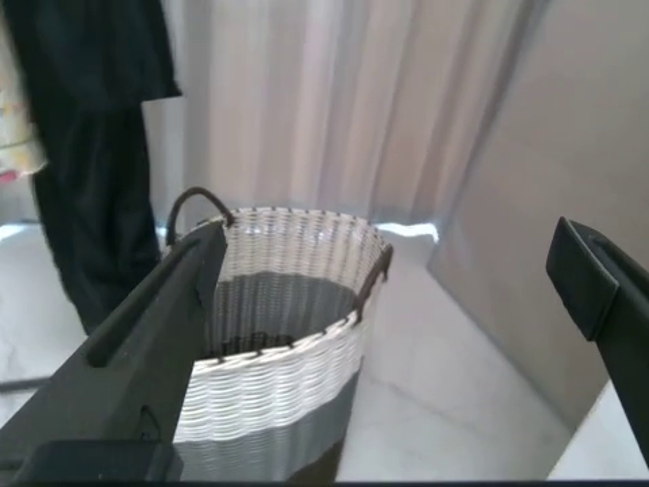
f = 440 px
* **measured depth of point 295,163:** 61.3 inches
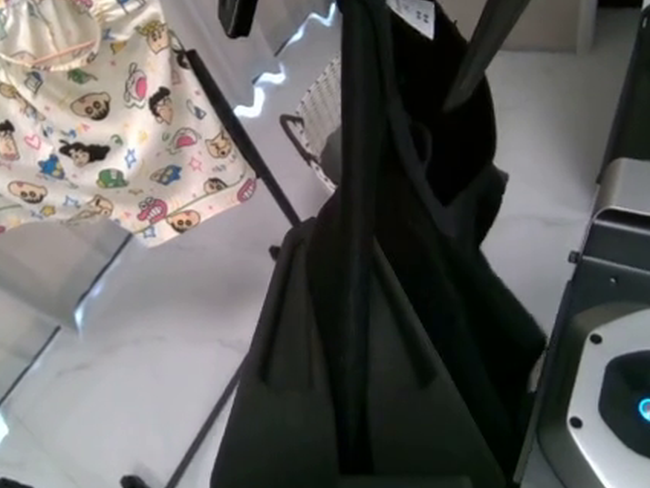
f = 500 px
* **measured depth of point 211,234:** 63.3 inches
